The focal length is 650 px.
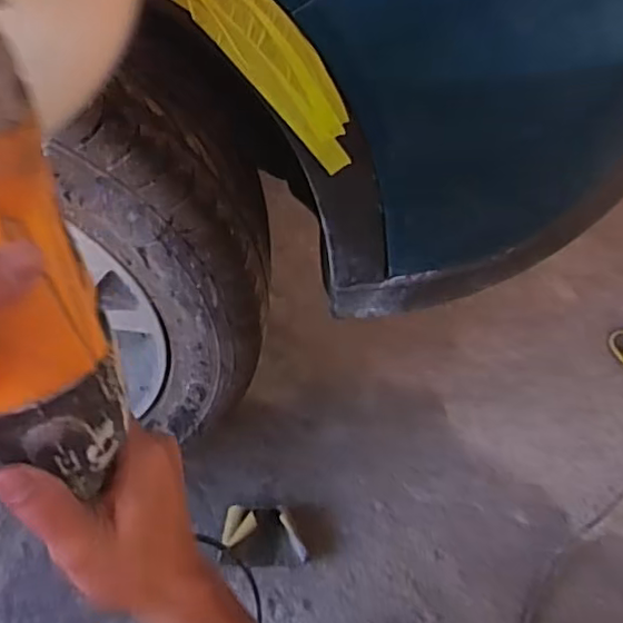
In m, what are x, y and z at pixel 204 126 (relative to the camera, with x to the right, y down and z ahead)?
(-0.095, -0.164, 0.547)

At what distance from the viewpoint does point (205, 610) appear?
1.223 feet

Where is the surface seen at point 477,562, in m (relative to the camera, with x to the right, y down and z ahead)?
(0.219, 0.329, 0.937)

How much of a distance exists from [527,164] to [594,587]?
1.929ft

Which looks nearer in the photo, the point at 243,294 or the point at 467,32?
the point at 243,294

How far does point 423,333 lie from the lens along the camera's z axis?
117.6 cm

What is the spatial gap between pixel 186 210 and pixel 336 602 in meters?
0.583

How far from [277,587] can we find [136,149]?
0.628 metres

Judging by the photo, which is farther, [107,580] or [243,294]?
[243,294]

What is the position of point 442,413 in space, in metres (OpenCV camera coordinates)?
(0.204, 0.154, 1.072)

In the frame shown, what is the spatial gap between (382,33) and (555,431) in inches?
28.04

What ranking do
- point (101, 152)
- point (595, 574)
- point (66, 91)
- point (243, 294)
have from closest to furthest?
point (66, 91) → point (101, 152) → point (243, 294) → point (595, 574)

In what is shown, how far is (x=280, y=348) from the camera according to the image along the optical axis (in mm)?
1067

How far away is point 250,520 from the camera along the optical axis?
0.876 metres

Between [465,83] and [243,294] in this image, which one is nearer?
[243,294]

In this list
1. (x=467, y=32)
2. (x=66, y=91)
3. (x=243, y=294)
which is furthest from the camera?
(x=467, y=32)

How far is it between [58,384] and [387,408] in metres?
0.827

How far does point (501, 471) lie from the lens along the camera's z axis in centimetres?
102.1

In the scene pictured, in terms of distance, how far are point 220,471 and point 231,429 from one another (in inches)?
2.24

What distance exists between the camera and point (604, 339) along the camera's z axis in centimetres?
124.9

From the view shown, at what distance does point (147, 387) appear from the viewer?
69.9 centimetres

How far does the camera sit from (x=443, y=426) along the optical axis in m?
1.062

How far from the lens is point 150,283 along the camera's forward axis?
0.559m
